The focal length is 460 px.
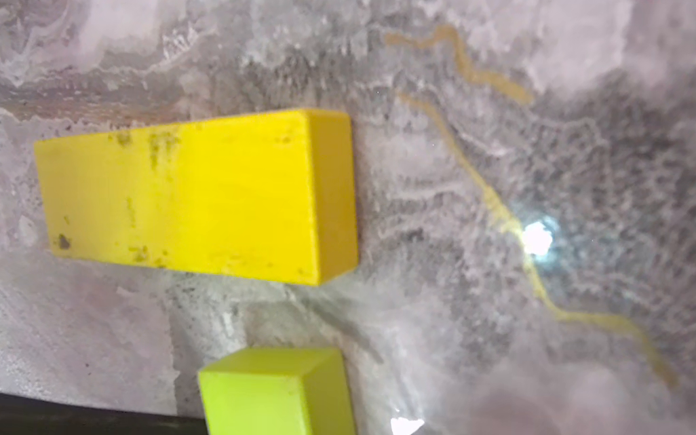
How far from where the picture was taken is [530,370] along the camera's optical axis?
0.08 m

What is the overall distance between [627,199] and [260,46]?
0.07 metres

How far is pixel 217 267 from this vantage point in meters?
0.09

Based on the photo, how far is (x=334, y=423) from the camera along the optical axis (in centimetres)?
9.1

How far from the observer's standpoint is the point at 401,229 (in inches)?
3.39

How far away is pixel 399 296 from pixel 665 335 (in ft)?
0.15

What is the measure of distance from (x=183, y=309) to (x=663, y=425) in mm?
110

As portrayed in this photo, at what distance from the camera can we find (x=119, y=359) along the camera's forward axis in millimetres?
144

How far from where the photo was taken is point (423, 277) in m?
0.09

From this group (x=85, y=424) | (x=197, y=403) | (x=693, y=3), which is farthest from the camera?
(x=197, y=403)

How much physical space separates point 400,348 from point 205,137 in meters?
0.05

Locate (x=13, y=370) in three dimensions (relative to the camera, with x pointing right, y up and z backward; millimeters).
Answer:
(-130, -56, -185)

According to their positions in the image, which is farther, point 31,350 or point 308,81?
point 31,350

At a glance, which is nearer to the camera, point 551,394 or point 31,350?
point 551,394

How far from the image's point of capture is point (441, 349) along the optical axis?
0.08 metres

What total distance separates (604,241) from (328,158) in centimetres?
4.7

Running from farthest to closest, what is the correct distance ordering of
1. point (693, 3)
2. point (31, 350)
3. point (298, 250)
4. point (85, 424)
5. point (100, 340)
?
point (31, 350), point (100, 340), point (85, 424), point (298, 250), point (693, 3)

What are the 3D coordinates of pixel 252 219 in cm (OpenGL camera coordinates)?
(-1.7, -0.1, -8.7)

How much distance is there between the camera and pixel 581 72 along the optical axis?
2.64 inches

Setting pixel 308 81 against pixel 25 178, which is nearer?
pixel 308 81

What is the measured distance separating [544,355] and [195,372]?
9.2 centimetres

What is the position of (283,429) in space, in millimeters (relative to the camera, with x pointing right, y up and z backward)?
(-12, -39, -88)

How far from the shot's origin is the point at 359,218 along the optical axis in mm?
91
